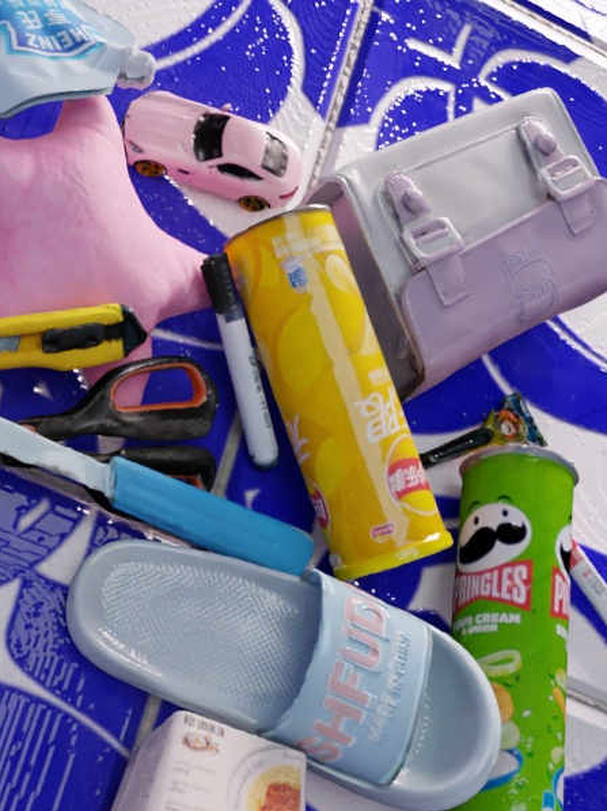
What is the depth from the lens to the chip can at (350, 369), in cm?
73.5
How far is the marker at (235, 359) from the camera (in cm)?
73.7
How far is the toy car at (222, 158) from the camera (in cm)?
79.4
